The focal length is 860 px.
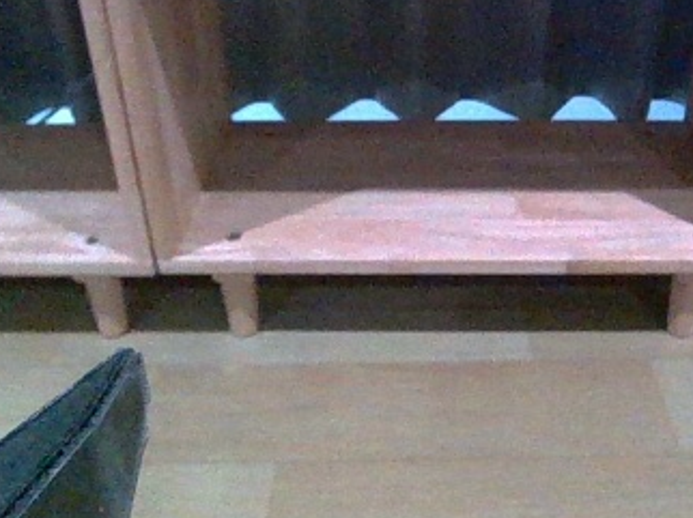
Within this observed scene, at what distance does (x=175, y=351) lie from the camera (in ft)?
2.984

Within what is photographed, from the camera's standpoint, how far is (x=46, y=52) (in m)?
1.069

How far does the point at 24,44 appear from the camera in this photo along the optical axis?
106.2 cm

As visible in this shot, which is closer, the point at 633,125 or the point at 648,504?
the point at 648,504

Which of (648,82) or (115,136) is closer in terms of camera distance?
(115,136)

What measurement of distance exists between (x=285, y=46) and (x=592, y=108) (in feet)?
1.271

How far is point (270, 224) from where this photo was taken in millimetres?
901

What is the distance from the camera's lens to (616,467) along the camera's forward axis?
29.88 inches

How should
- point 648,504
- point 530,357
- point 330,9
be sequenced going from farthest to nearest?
point 330,9 → point 530,357 → point 648,504

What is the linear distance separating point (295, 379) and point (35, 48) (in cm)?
54.0

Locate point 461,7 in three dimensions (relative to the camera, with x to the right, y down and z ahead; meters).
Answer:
(0.136, -0.297, 0.985)

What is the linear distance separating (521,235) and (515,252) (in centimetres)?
2.9

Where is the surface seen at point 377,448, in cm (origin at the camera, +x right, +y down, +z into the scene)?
(3.0, 17.1, 79.7)

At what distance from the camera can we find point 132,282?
0.990m

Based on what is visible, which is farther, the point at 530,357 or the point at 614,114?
the point at 614,114

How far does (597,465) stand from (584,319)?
0.635 feet

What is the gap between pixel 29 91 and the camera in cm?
110.1

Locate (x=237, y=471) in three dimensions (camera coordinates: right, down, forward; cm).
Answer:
(-9.5, 18.7, 78.6)

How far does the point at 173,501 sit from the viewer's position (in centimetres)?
76.3

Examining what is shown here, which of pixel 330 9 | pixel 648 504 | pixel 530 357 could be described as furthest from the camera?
pixel 330 9

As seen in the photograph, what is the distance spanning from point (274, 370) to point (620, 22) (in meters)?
0.565

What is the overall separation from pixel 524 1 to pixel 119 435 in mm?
961

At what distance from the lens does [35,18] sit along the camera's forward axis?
1041mm
